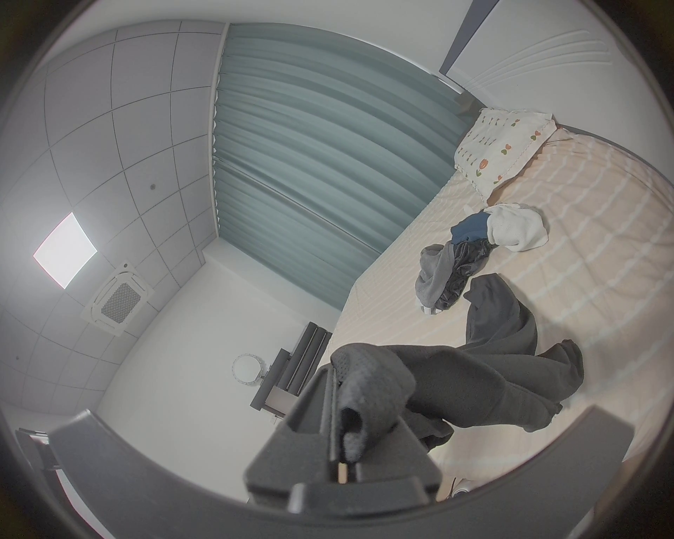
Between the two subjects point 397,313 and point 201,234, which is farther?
point 201,234

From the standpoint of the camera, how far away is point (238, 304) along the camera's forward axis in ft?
10.097

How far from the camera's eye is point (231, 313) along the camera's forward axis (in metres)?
2.955

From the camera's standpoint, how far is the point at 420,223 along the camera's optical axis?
1194mm

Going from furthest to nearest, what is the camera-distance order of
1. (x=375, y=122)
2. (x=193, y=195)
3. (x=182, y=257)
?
1. (x=182, y=257)
2. (x=193, y=195)
3. (x=375, y=122)

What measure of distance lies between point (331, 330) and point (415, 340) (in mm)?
2673

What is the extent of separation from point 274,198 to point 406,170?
1.565 m

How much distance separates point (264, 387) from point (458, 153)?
336.3cm

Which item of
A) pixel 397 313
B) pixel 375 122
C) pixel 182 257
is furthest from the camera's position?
pixel 182 257

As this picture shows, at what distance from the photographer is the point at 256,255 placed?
315.8 cm

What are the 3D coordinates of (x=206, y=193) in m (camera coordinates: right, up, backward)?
(-1.997, 1.172, -2.297)

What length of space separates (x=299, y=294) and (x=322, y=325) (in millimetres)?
679

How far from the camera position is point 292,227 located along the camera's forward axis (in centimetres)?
237.7

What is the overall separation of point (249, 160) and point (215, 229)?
181.0cm

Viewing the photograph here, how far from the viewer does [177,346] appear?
2.319 metres

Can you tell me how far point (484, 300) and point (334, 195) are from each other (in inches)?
68.30

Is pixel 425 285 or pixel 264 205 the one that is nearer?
pixel 425 285

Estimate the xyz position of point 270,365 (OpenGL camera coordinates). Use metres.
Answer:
(-1.115, -1.618, -2.749)

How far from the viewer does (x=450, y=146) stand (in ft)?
3.716

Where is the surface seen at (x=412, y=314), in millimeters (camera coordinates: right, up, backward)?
(320, -189, -725)

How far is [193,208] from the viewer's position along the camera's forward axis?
2198 mm

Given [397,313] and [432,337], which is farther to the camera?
[397,313]

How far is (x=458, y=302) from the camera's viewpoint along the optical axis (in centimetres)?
51.1
